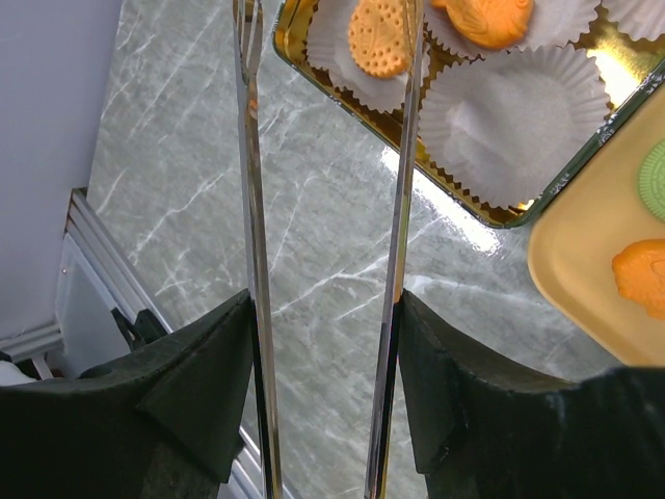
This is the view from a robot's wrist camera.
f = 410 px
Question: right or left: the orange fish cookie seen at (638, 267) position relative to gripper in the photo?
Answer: right

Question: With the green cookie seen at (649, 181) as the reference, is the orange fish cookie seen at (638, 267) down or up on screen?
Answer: down

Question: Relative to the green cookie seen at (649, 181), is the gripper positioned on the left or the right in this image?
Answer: left

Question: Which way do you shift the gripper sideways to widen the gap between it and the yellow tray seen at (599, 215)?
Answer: left

